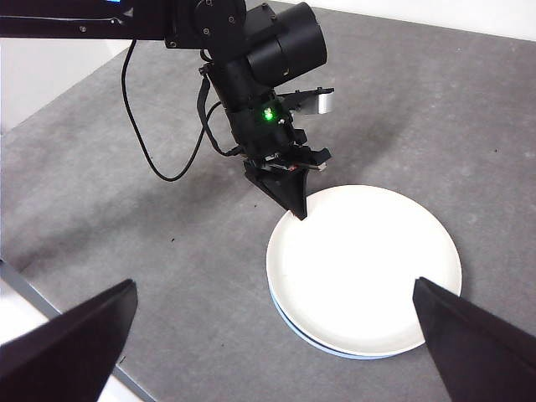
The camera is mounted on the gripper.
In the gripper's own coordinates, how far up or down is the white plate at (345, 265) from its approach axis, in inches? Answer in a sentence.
The up/down offset of the white plate at (345, 265) from the tool axis, in the end effector's frame, is 6.3 inches down.
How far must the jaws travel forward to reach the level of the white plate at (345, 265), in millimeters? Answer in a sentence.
The along-axis distance from the fingertips to the white plate at (345, 265) works out to 280 millimeters.
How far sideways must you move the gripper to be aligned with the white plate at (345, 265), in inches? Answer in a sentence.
Measured sideways from the fingers, the position of the white plate at (345, 265) is 3.3 inches to the right.
